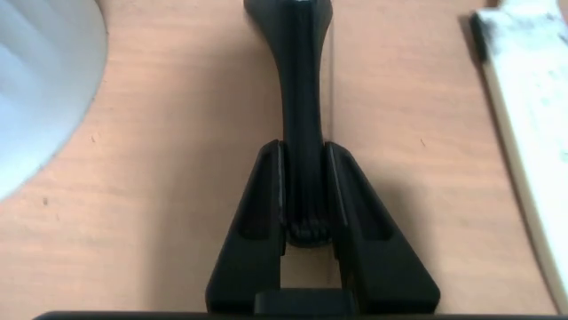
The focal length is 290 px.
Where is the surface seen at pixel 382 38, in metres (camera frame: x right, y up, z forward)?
(0.056, 0.068, 0.163)

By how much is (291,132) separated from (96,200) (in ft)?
0.300

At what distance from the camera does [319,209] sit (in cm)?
11.7

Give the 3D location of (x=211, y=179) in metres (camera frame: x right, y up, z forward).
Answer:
(-0.033, -0.009, 0.133)

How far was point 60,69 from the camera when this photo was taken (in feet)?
0.438

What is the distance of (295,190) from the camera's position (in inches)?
4.59

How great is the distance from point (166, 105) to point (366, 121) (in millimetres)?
101

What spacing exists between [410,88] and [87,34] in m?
0.169

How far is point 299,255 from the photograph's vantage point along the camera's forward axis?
0.398 feet

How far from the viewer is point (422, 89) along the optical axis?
151mm

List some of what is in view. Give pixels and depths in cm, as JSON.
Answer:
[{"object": "holder", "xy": [36, 80], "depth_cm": 12.6}]

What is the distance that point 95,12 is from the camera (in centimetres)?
15.7

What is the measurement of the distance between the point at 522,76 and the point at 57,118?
0.746ft

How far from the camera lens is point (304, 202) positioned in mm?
117

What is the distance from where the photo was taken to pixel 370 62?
0.157 metres
